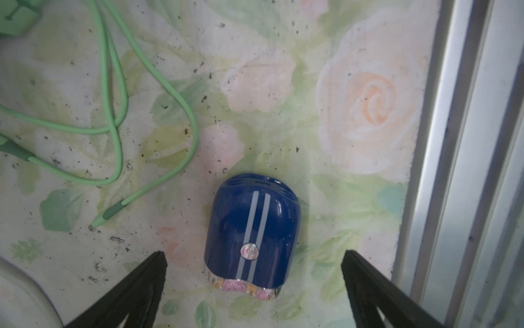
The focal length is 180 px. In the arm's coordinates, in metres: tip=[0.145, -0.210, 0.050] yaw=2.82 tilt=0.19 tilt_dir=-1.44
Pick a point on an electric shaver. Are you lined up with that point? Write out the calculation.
Electric shaver: pixel (252, 227)
Spot straight below the gripper: (257, 252)
Error right in the image: about -0.003 m
Error up in the image: about 0.014 m
Image right, in the arm's axes = (cos(yaw), sin(yaw)) = (cos(2.82), sin(2.82)) = (-0.949, 0.316)
Image up, in the arm's axes = (-sin(yaw), cos(yaw)) = (-0.316, -0.949)
Move = error right * image right + error up * image up = -0.003 * (-0.949, 0.316) + 0.014 * (-0.316, -0.949) = (-0.002, -0.014) m
Target = tip + move = (0.145, -0.210) + (-0.002, -0.014) = (0.143, -0.224) m
Distance to move = sqrt((-0.002)^2 + (-0.014)^2) = 0.014 m
Lined up (within 0.02 m)? 0.014 < 0.02, so yes
